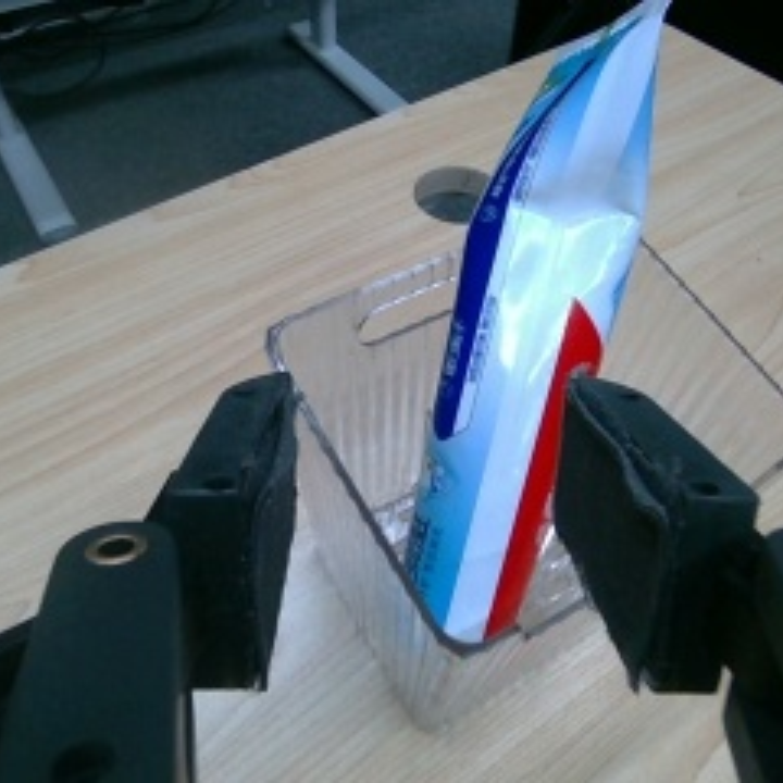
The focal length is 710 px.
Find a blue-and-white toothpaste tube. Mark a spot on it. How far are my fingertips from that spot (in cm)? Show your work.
Where the fingertips would meet: pixel (419, 439), depth: about 11.4 cm
Blue-and-white toothpaste tube: pixel (552, 236), depth: about 17.8 cm
Forward = object depth - fingertip depth = 17.8 - 11.4 = 6.4 cm
Right of the fingertips: about 3.9 cm
Down from the fingertips: about -4.7 cm
Distance = sqrt(forward^2 + right^2 + down^2) = sqrt(6.4^2 + 3.9^2 + (-4.7)^2) = 8.8 cm
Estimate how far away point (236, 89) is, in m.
1.563
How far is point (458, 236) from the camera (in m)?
0.369
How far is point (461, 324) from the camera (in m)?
0.189
